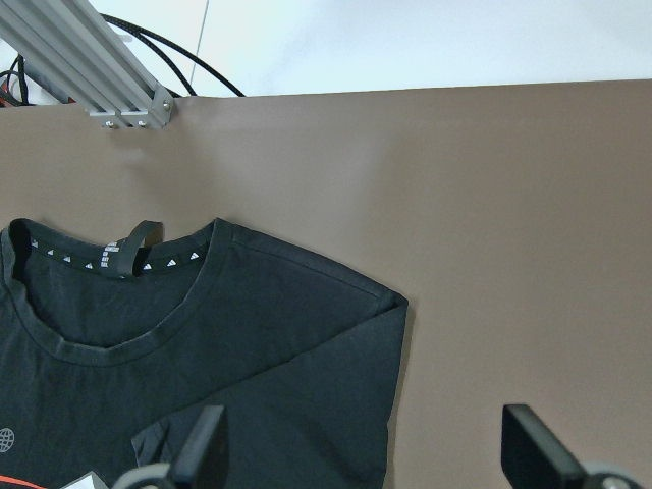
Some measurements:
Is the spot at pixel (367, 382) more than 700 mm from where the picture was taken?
no
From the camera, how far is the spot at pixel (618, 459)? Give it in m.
0.277 m
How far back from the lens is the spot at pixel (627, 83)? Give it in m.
0.358 m
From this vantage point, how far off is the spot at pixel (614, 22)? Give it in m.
0.443 m
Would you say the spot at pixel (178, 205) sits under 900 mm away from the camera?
yes
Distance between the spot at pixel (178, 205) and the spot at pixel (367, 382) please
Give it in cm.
22.5 cm
